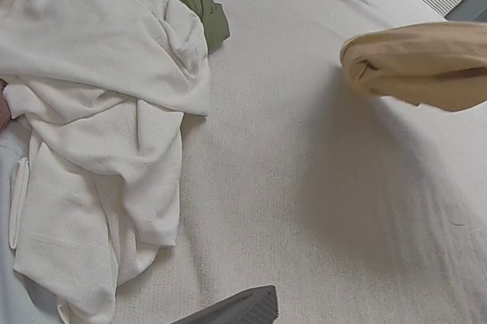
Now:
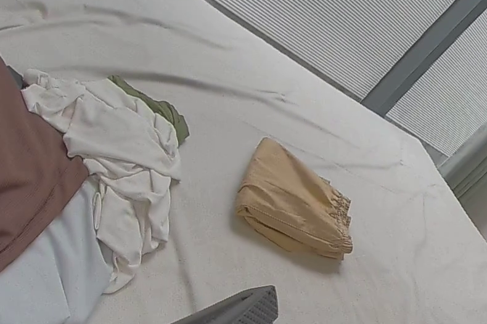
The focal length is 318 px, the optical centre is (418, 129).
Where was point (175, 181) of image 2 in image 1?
[196, 118]
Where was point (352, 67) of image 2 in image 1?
out of view
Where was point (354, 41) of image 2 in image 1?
out of view
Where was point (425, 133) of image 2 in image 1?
out of view
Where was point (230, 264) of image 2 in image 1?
[297, 274]
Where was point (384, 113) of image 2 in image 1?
hidden
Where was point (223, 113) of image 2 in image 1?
[286, 8]
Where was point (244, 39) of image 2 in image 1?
out of view
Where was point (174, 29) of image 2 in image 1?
out of view
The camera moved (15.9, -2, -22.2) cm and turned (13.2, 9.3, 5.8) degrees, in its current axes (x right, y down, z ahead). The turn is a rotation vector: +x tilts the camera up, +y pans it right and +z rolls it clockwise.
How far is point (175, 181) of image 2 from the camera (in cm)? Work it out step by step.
Match in image 1: (196, 118)
Lens distortion: too large to triangulate
Estimated depth ≈ 42.8 cm
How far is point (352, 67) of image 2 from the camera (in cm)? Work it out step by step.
Match in image 1: out of view, so can't triangulate
Estimated depth ≈ 165.4 cm
